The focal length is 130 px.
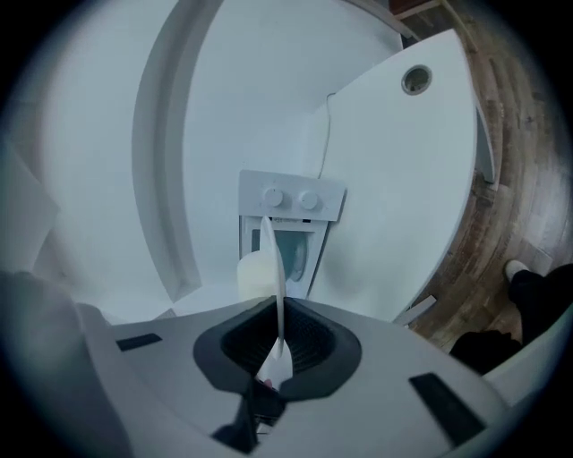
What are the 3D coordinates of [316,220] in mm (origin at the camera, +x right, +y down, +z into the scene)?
(83, -23, 365)

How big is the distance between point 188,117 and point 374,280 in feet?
2.783

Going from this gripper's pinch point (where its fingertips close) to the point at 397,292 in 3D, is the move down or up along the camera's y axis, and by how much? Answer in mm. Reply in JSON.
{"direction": "down", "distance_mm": 56}

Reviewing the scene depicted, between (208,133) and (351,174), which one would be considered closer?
(351,174)

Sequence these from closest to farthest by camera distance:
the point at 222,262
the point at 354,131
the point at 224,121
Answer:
the point at 354,131 → the point at 224,121 → the point at 222,262

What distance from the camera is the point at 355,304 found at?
26.8cm

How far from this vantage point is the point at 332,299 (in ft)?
1.178

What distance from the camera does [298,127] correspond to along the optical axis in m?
0.518

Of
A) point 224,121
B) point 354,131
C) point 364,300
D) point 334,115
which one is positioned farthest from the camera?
point 224,121

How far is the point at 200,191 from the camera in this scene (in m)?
0.554

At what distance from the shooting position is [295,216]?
0.311 m

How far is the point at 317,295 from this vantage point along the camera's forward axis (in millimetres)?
448

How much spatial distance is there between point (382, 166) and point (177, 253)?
3.166 feet

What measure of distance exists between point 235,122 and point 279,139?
205mm

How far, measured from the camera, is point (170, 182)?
502 mm

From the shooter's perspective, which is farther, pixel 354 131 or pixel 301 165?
pixel 301 165

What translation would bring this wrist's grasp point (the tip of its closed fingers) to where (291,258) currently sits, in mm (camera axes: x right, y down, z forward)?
(30, 82, 491)

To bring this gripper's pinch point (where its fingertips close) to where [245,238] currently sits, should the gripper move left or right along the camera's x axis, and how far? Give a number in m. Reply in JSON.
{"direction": "left", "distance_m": 0.097}

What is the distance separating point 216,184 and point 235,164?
127 mm

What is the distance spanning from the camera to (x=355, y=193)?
0.295 m

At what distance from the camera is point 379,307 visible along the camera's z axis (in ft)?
0.683

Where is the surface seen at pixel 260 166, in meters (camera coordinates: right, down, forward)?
(-0.113, -0.276, 0.564)

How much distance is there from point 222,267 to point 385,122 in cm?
92.3

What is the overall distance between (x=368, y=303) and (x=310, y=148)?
570mm

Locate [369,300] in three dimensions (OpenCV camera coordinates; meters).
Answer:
(0.171, 0.147, 0.234)

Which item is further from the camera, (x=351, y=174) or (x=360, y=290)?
(x=351, y=174)

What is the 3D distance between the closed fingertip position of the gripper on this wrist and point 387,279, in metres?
0.216
